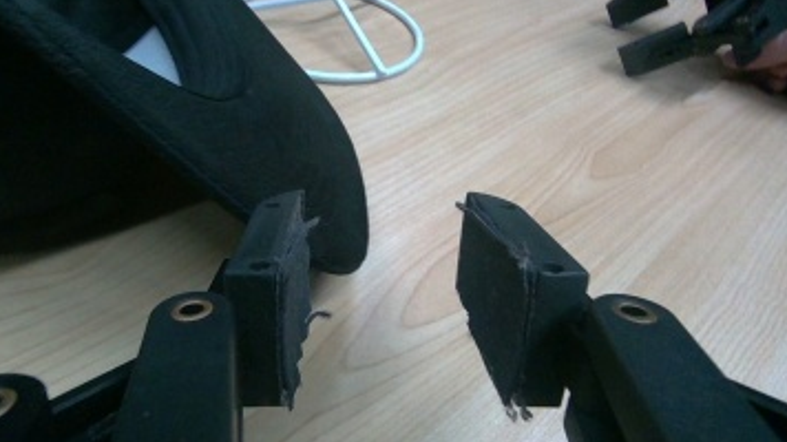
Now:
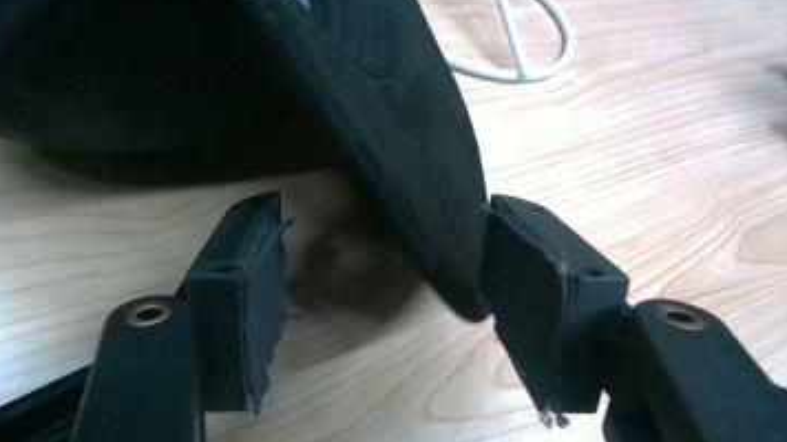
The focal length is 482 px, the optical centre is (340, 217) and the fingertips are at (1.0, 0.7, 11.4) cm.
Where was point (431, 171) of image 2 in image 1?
[301, 171]
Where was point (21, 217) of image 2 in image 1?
out of view
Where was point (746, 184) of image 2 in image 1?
[588, 118]
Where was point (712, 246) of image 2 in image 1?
[569, 173]
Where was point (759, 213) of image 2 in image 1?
[603, 138]
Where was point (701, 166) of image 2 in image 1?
[549, 112]
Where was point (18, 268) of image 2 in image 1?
out of view
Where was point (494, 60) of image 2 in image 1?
[355, 67]
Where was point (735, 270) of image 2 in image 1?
[590, 188]
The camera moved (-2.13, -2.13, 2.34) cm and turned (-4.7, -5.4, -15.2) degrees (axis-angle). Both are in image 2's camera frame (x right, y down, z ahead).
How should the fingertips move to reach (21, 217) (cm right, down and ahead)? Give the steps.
Match in image 1: out of view, so can't triangulate
Depth by eye ≈ 15.5 cm
Right of the camera = (x − centre x) × depth / focal length = (21 − 340) × 15.5 / 482 = -10.3 cm
Down from the camera = (y − centre y) × depth / focal length = (217 − 217) × 15.5 / 482 = 0.0 cm
Offset = (right, down, depth) − fingertips = (-10.3, 0.0, 15.5) − (1.0, 0.7, 11.4) = (-11.3, -0.7, 4.1) cm
Would closing now pinch that exact spot? no
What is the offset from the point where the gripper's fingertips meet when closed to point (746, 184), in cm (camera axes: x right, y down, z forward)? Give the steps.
Match in image 1: (588, 118)
Lens distortion: small
With the camera's turn undone = (588, 118) rotated by (4.7, 5.4, 15.2) degrees = (677, 150)
Parallax in x = 677 − 746 = -69 px
Pixels from centre = 677 − 340 = 337 px
Depth = (focal length × move right − pixels from centre × move ahead) / parallax = (482 × (-2.13) − 337 × 2.34) / (-69) = (-1026.66 − 788.58) / (-69) = -1815.24 / (-69) = 26.3 cm
Right of the camera ≈ 22.4 cm
Down from the camera ≈ -1.8 cm
Offset = (right, down, depth) − fingertips = (22.4, -1.8, 26.3) − (1.0, 0.7, 11.4) = (21.4, -2.5, 14.9) cm
Would closing now pinch that exact spot? no
